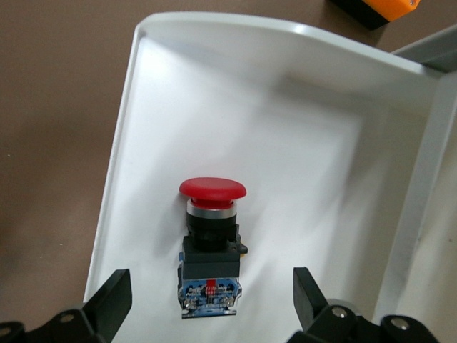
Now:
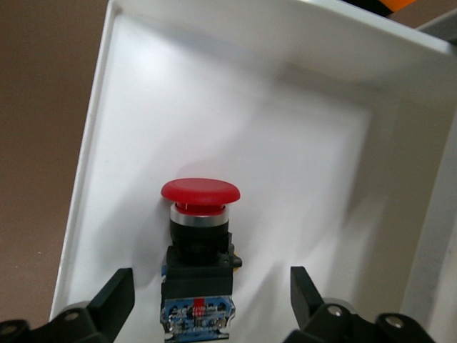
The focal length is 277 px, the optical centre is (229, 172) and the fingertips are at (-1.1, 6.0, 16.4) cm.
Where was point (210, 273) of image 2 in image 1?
[220, 259]
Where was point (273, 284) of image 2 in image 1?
[275, 266]
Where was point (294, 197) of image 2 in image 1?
[293, 194]
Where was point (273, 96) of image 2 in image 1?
[272, 105]
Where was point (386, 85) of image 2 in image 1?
[376, 94]
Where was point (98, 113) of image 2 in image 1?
[125, 122]
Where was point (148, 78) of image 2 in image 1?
[167, 91]
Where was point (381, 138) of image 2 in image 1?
[372, 142]
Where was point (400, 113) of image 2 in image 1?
[389, 119]
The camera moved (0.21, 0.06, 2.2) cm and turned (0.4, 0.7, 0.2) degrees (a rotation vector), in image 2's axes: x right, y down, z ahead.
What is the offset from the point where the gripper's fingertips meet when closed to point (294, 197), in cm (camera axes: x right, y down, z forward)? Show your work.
Match in image 1: (293, 194)
Lens distortion: small
With the camera's turn undone = (293, 194) rotated by (-0.4, -0.7, -0.2) degrees = (290, 196)
Shift in x = 290 - 294 = -4 px, too small to triangulate
Depth by eye ≈ 17.2 cm
Right of the camera = (x - centre x) * depth / focal length = (294 - 229) * 17.2 / 277 = 4.0 cm
Down from the camera = (y - centre y) * depth / focal length = (197 - 172) * 17.2 / 277 = 1.6 cm
From the fingertips = (right, down, depth) - fingertips = (4.0, 1.6, 17.2) - (-1.1, 6.0, 16.4) = (5.1, -4.4, 0.8) cm
Between the fingers? no
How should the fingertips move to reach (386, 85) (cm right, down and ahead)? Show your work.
Match in image 1: (376, 94)
Lens distortion: small
With the camera's turn undone = (376, 94) rotated by (-0.4, -0.7, -0.2) degrees = (371, 96)
Shift in x = 371 - 386 = -15 px
Pixels from centre = 371 - 229 = 142 px
Depth = (focal length * move right - pixels from centre * move ahead) / shift = (277 * 0.21 - 142 * 2.2) / (-15) = (58.17 - 312.4) / (-15) = -254.23 / (-15) = 16.9 cm
Right of the camera ≈ 9.7 cm
Down from the camera ≈ -5.4 cm
From the fingertips = (right, down, depth) - fingertips = (9.7, -5.4, 16.9) - (-1.1, 6.0, 16.4) = (10.8, -11.4, 0.5) cm
Between the fingers? no
